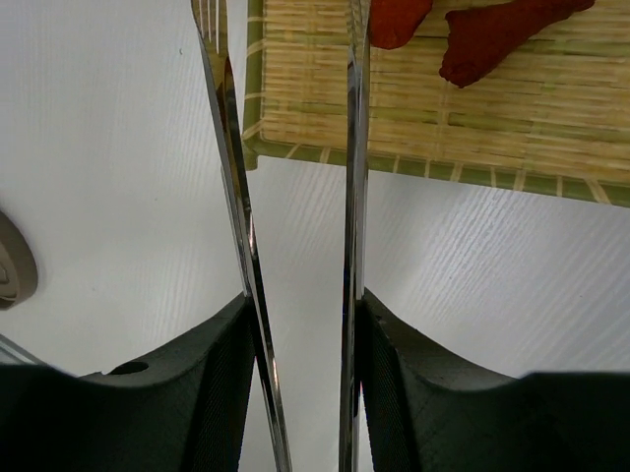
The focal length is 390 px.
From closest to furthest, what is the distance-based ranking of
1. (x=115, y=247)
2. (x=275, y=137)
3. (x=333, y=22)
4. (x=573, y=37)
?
(x=573, y=37)
(x=333, y=22)
(x=275, y=137)
(x=115, y=247)

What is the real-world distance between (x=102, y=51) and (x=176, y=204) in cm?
10.9

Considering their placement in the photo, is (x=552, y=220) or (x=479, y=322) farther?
(x=479, y=322)

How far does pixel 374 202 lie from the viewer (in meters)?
0.226

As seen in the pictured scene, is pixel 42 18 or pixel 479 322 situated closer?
pixel 479 322

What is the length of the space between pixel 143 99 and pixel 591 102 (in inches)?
9.96

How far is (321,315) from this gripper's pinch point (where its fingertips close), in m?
0.129

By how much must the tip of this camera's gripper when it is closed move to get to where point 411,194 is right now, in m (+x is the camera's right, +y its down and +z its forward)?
(0.058, -0.046, 0.068)

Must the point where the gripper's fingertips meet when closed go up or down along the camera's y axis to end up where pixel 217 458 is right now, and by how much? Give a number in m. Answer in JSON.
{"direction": "down", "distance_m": 0.025}

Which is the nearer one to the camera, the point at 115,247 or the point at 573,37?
the point at 573,37

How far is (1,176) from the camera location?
33.7 cm

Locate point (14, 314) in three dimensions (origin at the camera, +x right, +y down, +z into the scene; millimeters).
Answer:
(-334, 83, 423)

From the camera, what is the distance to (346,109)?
7.67 inches

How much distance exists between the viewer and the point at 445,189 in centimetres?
21.0

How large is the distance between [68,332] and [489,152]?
428mm

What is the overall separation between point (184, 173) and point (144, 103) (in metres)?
0.052

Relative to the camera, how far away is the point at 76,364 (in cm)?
42.0

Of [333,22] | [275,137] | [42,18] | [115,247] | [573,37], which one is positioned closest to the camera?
[573,37]

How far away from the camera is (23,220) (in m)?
0.351

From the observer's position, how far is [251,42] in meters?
0.202

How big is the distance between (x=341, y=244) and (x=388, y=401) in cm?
16.9

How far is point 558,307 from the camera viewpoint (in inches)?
8.42

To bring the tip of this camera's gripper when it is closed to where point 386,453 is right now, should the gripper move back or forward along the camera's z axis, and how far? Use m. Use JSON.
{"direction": "back", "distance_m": 0.067}

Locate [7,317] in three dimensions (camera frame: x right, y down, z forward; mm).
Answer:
(-348, 88, 431)

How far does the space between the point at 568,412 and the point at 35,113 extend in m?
0.368

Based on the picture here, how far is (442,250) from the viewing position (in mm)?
224

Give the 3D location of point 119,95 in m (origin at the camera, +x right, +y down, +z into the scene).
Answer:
(-0.133, -0.098, 0.260)
